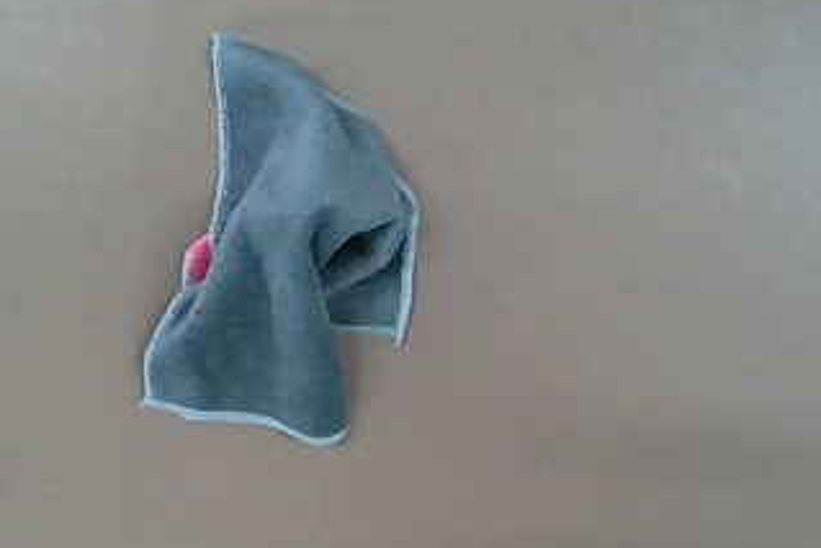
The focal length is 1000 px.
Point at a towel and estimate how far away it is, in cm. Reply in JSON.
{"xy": [304, 258], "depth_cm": 51.3}
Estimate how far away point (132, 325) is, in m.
0.58
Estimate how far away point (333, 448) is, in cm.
59.2
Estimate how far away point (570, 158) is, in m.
0.56
